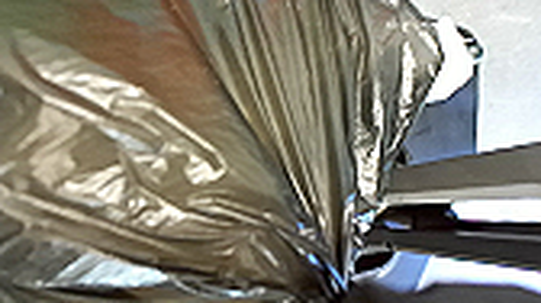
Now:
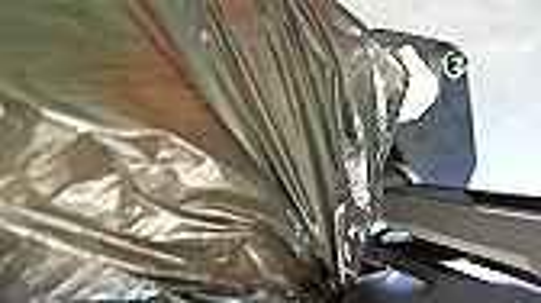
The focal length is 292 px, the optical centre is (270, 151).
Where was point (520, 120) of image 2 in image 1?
[516, 106]
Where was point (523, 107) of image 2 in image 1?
[522, 92]
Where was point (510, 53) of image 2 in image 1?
[518, 34]
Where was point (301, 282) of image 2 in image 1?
moved
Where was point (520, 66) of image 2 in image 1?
[525, 48]
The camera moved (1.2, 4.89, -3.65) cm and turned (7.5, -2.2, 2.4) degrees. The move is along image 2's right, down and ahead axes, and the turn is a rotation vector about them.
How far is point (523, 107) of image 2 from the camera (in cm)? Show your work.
In image 1: (522, 92)
Lens distortion: small
Without the rotation = (522, 92) rotated by (-7.5, 2.2, -2.4) degrees = (535, 119)
Disparity in x = 535 - 523 = 12 px
Pixels from centre = 535 - 270 = 265 px
Depth = (focal length · move right - pixels from centre · move ahead) / disparity = (292 · 1.2 - 265 · (-3.65)) / 12 = (350.4 - (-967.25)) / 12 = 1317.65 / 12 = 109.8 cm
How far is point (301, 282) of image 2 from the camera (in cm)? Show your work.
In image 1: it moved, so can't triangulate
Depth ≈ 13.5 cm
